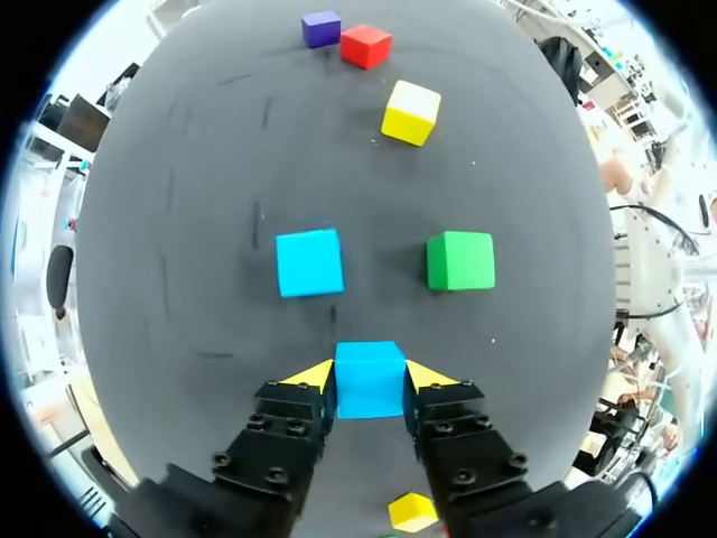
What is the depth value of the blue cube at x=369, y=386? 9.4 centimetres
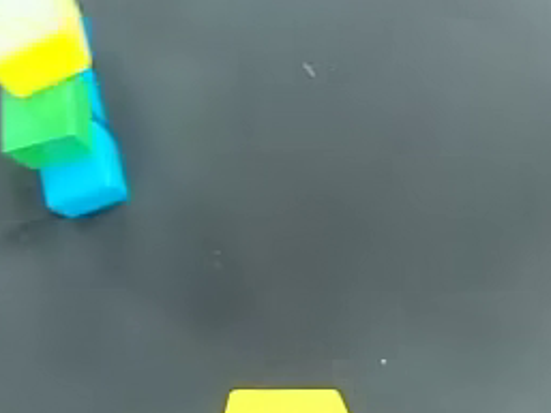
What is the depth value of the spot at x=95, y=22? 21.6 centimetres
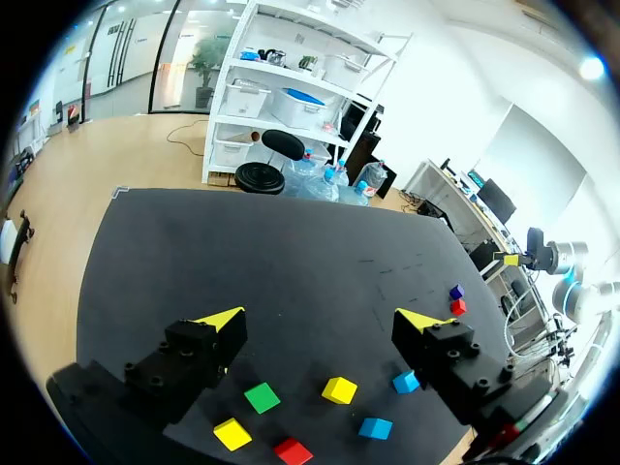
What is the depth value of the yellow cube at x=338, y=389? 20.0 centimetres
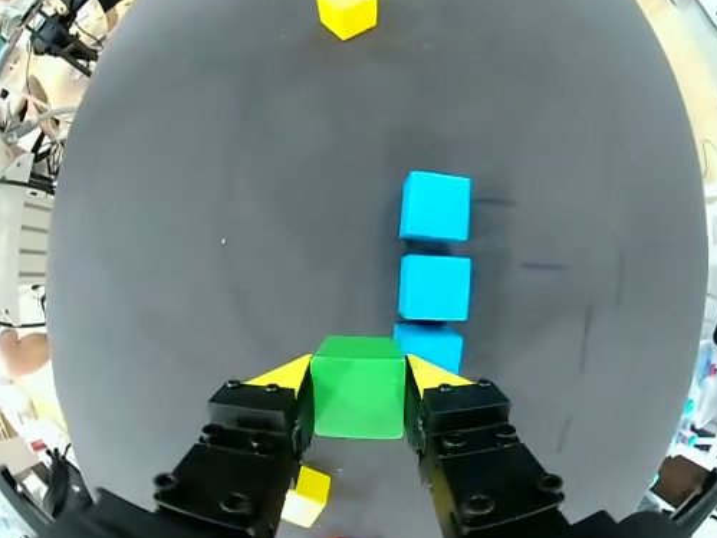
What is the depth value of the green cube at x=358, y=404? 9.2 centimetres
